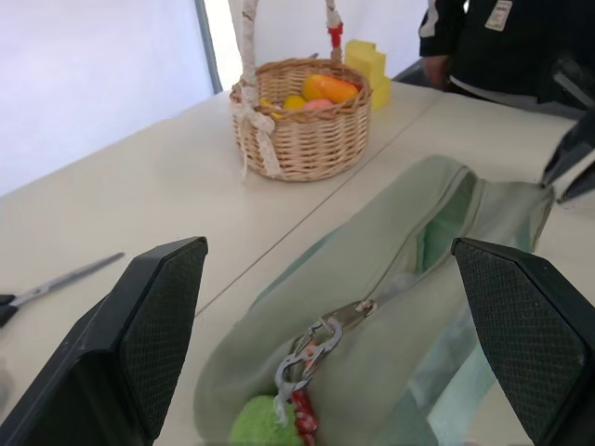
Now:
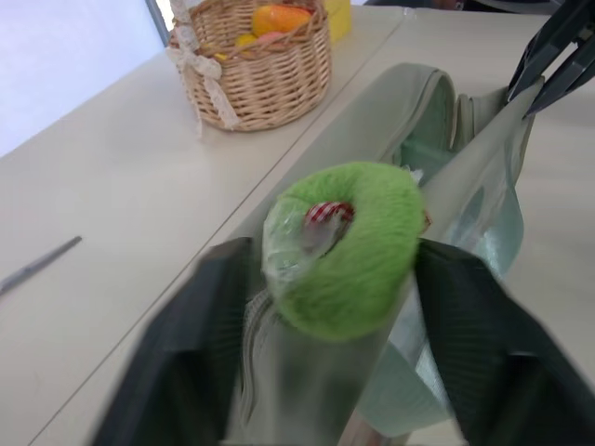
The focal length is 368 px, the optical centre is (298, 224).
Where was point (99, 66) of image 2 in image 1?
[155, 100]
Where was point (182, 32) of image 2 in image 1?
[247, 91]
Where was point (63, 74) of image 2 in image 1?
[124, 103]
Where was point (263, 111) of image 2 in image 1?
[303, 166]
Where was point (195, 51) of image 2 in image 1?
[254, 108]
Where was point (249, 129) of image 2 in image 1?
[288, 179]
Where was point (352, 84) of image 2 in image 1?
[385, 152]
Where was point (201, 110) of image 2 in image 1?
[247, 156]
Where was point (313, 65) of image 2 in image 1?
[354, 133]
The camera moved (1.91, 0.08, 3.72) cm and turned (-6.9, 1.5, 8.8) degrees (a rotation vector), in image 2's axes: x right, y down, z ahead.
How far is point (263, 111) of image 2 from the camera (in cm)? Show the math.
Match in image 1: (303, 166)
Lens distortion: small
Without the rotation = (303, 166) rotated by (6.9, -1.5, -8.8) degrees = (281, 120)
Parallax in x = 281 - 263 = 18 px
Pixels from centre = 281 - 298 = -17 px
Depth = (focal length · move right - pixels from centre · move ahead) / parallax = (368 · 1.91 - (-17) · 3.72) / 18 = (702.88 - (-63.24)) / 18 = 766.12 / 18 = 42.6 cm
